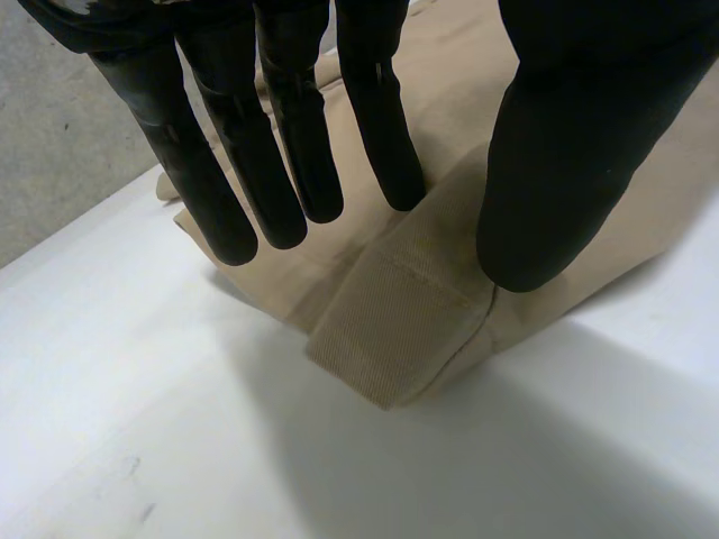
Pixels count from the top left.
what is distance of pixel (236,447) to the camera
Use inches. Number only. 5.7
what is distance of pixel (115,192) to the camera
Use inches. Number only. 24.8
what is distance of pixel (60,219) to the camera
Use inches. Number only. 23.9
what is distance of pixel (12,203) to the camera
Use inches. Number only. 22.6
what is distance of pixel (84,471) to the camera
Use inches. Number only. 6.6
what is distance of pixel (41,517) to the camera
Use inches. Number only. 6.3
